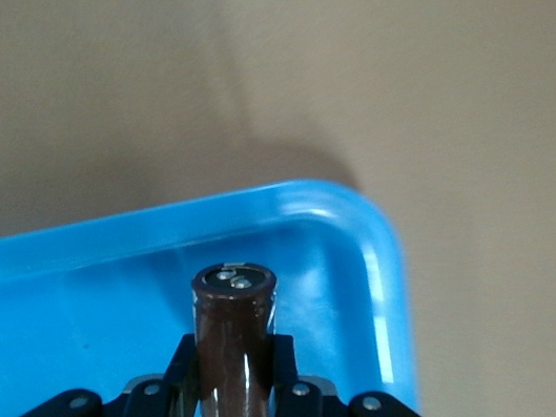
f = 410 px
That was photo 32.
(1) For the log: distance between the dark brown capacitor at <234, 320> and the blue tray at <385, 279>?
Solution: 2.2 in
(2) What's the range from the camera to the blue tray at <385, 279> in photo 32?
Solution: 5.7 in
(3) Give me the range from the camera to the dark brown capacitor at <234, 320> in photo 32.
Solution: 5.0 in
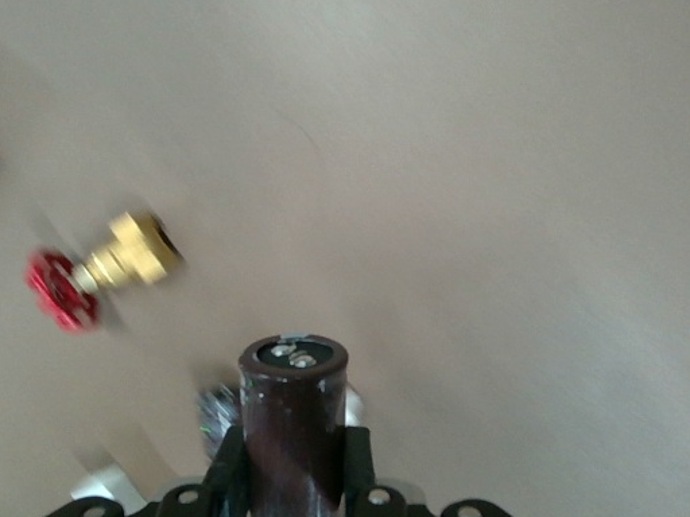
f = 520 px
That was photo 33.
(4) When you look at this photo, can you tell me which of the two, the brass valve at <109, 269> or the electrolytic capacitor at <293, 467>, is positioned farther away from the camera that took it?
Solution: The brass valve
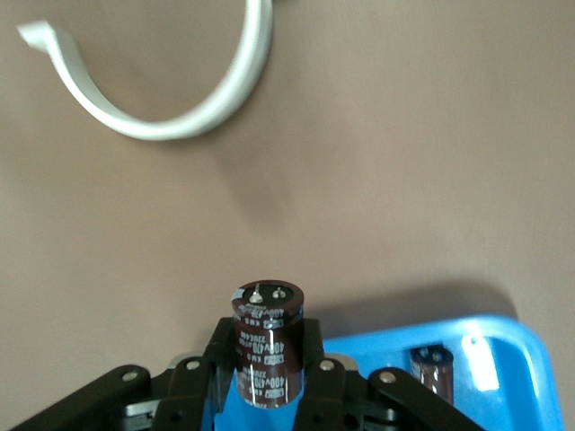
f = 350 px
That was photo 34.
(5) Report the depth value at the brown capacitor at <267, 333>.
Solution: 5.2 in
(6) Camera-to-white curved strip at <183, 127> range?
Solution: 9.4 in
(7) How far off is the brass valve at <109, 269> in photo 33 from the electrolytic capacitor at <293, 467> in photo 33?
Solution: 7.8 in
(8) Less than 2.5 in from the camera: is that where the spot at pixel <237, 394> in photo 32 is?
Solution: No
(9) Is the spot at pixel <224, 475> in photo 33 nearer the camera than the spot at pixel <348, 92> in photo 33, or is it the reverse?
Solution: The spot at pixel <224, 475> in photo 33
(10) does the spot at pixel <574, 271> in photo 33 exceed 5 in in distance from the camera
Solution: Yes
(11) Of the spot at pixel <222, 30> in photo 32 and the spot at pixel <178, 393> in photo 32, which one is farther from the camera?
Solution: The spot at pixel <222, 30> in photo 32
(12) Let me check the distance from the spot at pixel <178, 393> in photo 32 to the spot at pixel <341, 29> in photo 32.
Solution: 5.4 in
